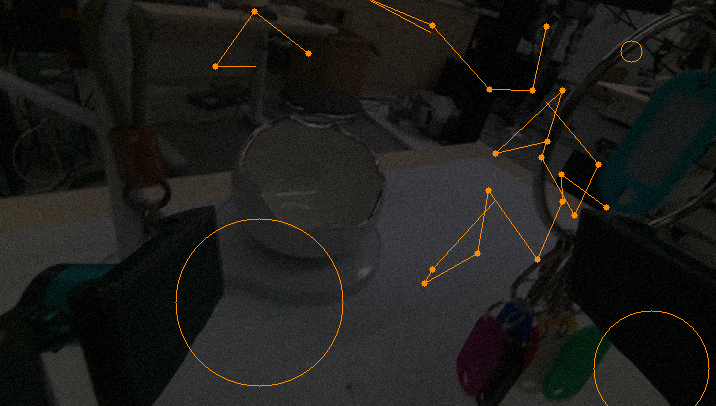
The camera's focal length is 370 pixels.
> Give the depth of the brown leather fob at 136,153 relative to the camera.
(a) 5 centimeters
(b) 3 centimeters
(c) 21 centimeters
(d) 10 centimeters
(c) 21 centimeters
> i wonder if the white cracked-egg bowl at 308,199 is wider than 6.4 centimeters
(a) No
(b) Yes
(b) Yes
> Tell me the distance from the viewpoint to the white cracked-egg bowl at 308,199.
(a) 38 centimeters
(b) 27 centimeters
(a) 38 centimeters
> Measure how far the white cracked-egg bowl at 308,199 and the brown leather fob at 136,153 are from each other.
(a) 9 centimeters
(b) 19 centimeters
(b) 19 centimeters
